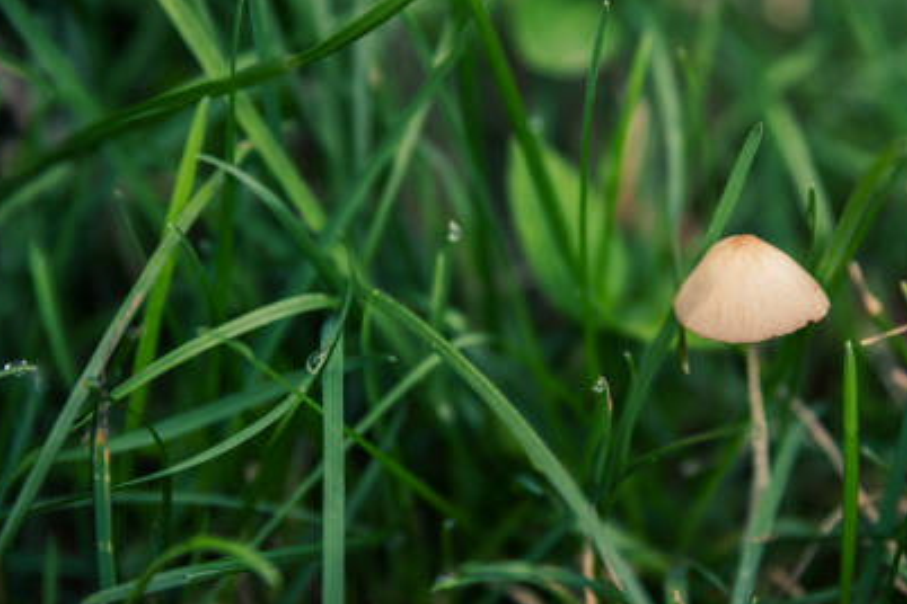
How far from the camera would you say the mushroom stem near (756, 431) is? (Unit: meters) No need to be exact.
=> About 0.19 m.
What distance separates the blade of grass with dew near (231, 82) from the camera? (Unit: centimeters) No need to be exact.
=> 18 cm, roughly.
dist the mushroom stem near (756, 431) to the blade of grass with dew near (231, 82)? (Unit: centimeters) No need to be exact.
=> I'd say 8 cm.
